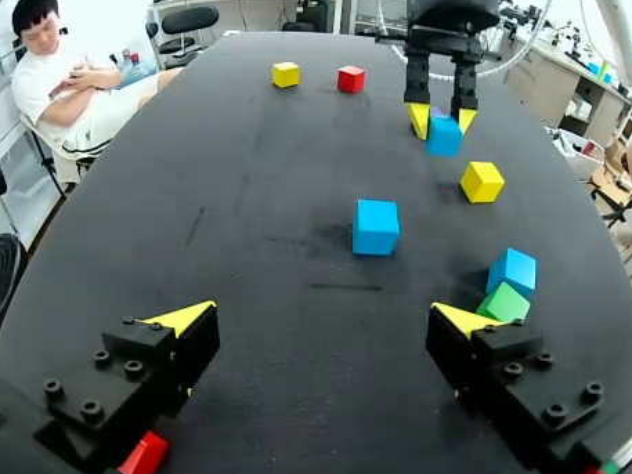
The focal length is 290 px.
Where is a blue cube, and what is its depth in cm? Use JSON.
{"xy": [374, 235], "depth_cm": 20.6}
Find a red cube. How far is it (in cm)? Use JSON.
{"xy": [350, 73], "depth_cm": 39.5}
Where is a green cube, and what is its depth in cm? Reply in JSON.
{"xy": [504, 304], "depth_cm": 16.1}
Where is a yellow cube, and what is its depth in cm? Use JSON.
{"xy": [481, 181], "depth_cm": 24.7}
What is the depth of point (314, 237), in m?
0.232
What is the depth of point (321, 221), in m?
0.243
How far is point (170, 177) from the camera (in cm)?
27.1
